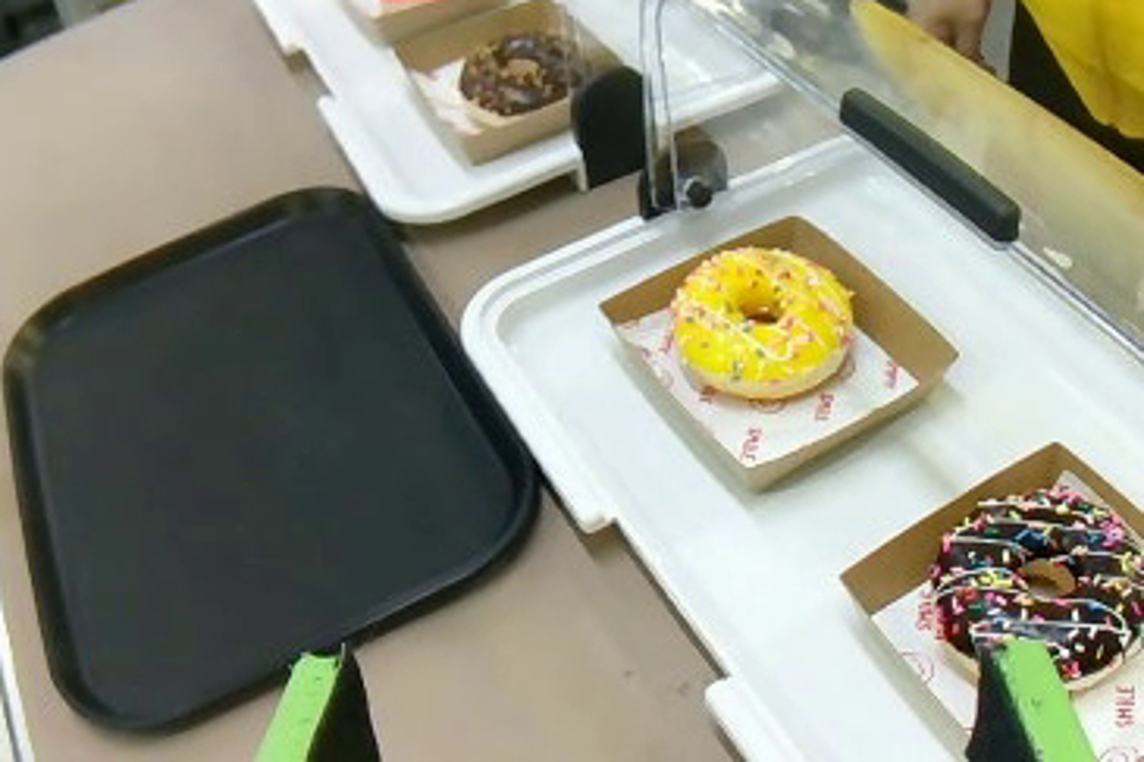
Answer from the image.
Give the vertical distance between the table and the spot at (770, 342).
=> 1.3 inches
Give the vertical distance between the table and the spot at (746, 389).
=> 0.9 inches
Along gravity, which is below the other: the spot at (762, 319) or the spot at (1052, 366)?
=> the spot at (1052, 366)
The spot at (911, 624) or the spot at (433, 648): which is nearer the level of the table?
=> the spot at (433, 648)
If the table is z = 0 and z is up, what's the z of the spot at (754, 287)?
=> 1.5 inches
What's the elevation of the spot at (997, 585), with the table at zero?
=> 1.8 inches
